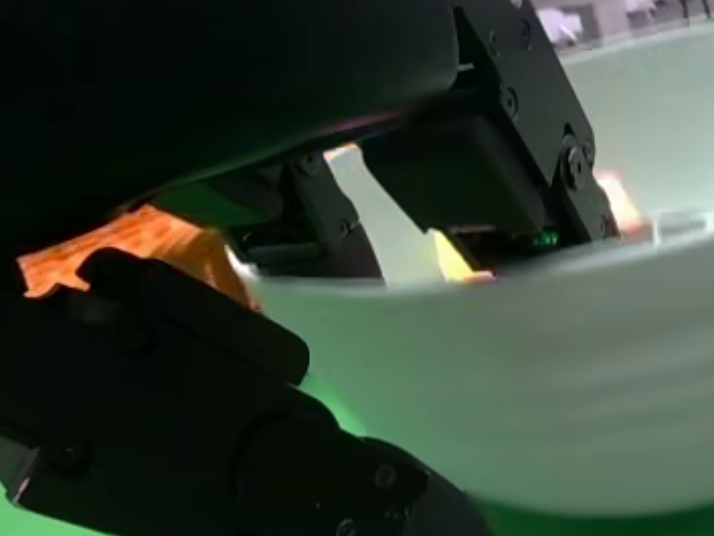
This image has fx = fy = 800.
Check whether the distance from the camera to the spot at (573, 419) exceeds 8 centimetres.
Yes.

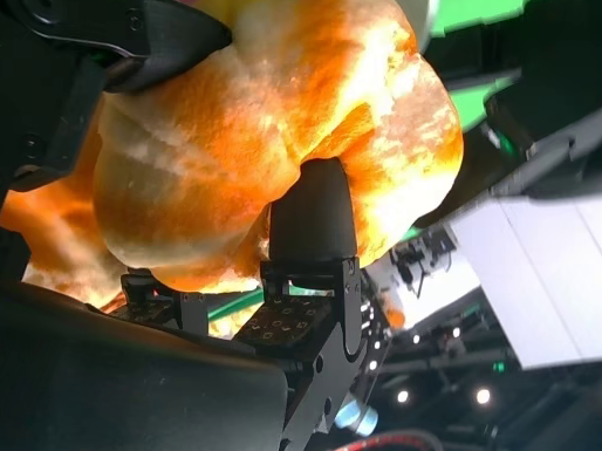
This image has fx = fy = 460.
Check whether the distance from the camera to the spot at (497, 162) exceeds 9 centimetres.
Yes.

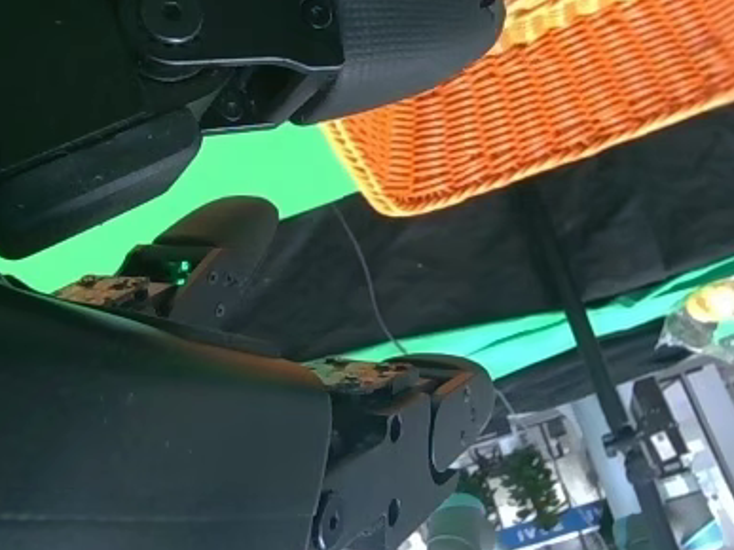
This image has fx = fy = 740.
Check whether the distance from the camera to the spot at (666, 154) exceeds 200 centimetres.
No.

